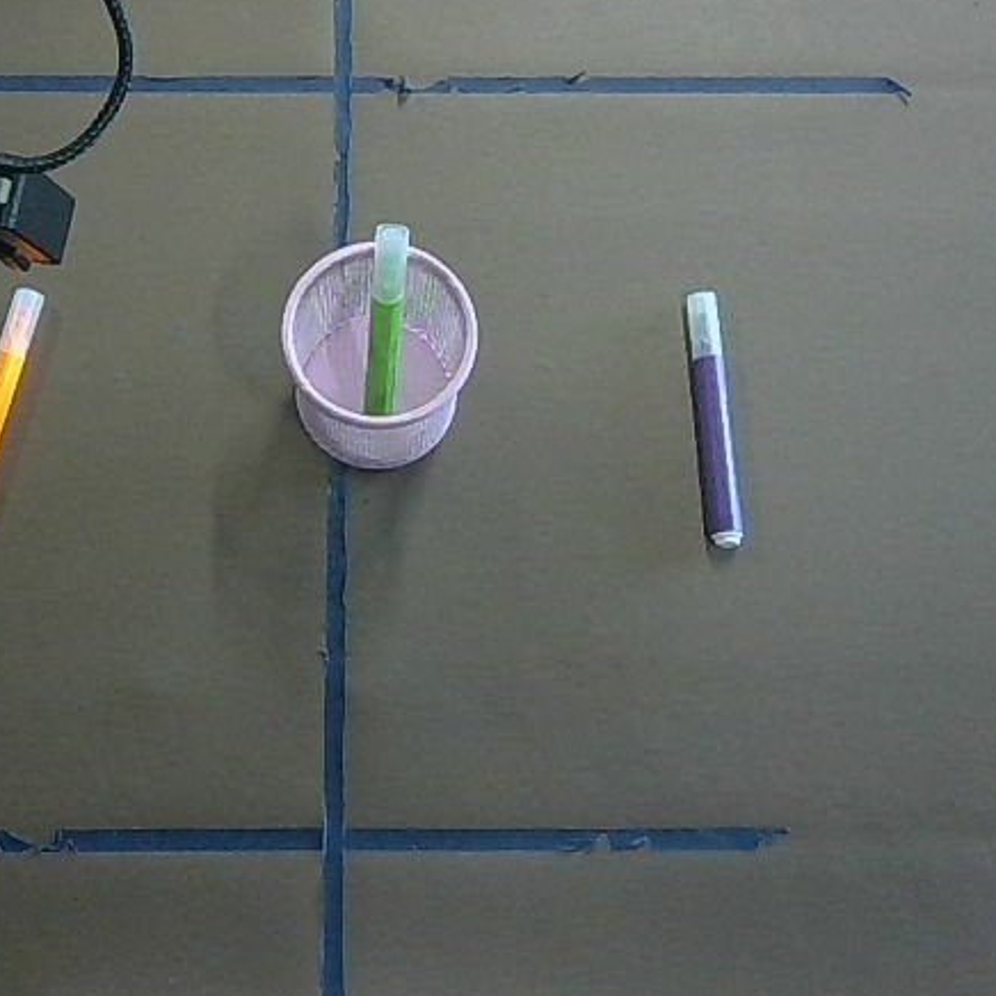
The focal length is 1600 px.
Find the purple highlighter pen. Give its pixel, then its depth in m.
(704, 311), 0.853 m
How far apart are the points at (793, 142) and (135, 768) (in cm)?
48.2
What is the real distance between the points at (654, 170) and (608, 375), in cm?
12.4
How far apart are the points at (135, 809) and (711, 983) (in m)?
0.279
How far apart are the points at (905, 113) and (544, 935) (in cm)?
47.9
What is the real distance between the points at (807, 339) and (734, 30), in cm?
18.5
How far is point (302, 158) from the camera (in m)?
0.883
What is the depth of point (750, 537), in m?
0.811
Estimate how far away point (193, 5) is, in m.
0.913
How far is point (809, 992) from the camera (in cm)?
73.5
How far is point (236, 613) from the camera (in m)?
0.793
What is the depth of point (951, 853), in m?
0.757
